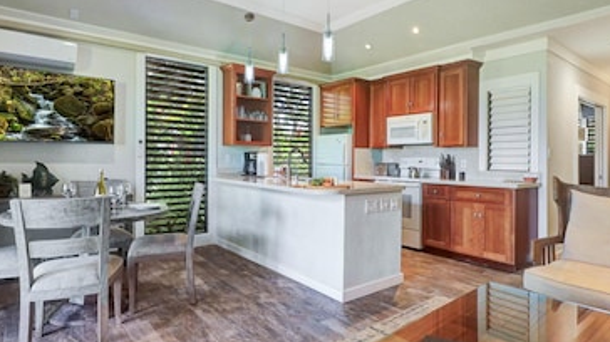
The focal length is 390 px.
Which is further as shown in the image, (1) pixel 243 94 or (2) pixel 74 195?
(1) pixel 243 94

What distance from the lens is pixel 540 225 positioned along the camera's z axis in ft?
13.6

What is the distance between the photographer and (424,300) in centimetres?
306

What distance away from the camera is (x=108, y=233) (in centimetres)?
236

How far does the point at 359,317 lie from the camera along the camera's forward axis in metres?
2.77

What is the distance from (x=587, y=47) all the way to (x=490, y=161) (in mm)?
1740

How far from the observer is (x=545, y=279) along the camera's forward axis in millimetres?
2206

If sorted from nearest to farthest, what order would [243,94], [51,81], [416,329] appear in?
[416,329], [51,81], [243,94]

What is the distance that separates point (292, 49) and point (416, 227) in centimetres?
293

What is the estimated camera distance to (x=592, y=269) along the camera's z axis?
234 centimetres

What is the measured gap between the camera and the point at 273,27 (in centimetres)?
504

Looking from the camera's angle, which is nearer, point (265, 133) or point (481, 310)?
point (481, 310)

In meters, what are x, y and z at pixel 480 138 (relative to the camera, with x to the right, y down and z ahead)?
(2.26, -0.41, 4.82)

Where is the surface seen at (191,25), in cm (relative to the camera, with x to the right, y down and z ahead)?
(-126, -166, 472)

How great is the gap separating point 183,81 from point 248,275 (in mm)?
2685

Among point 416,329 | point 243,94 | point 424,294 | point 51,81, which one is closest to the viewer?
point 416,329

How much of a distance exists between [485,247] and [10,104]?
198 inches

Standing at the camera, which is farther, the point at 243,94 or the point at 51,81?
the point at 243,94

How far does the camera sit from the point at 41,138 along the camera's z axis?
4.22 m

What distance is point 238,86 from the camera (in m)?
5.26

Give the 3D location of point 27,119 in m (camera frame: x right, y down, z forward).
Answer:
(-2.71, -0.49, 4.17)

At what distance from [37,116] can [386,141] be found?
4.12m

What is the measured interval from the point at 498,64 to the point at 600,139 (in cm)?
256
